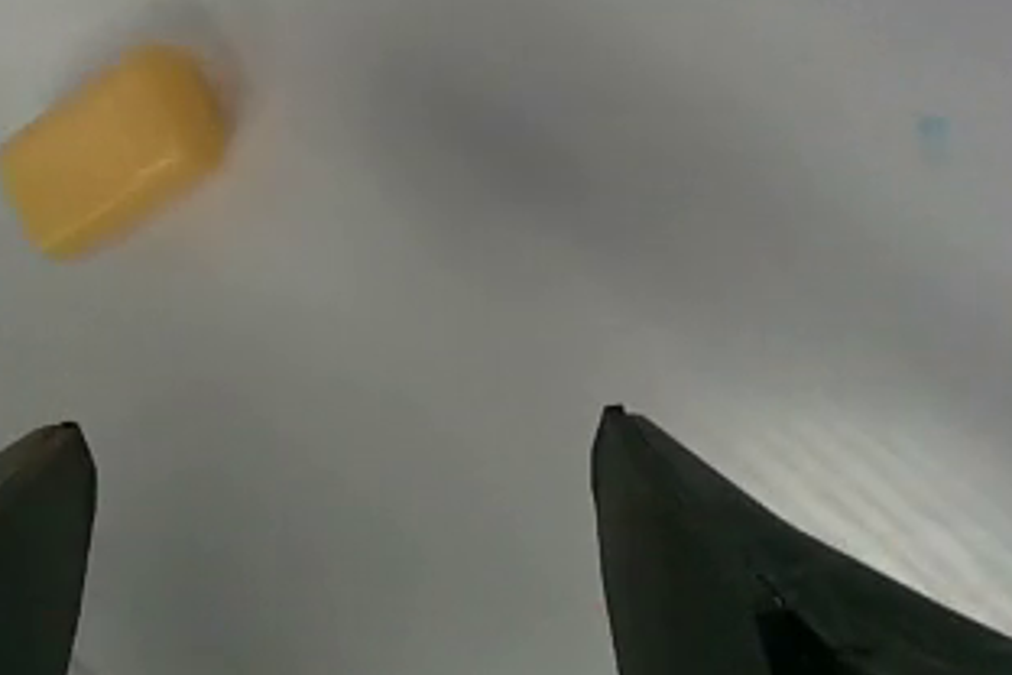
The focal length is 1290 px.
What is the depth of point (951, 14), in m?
0.167
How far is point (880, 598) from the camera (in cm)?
9.0
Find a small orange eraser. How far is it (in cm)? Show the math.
Location: (131, 141)
Opposite edges: (75, 92), (156, 210)
Apparent size = sqrt((156 - 75)^2 + (210 - 92)^2) = 143 px
Physical size ≈ 2.3 cm
Depth = focal length * physical size / apparent size = 1290 * 2.3 / 143 = 20.7 cm
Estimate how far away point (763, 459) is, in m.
0.191
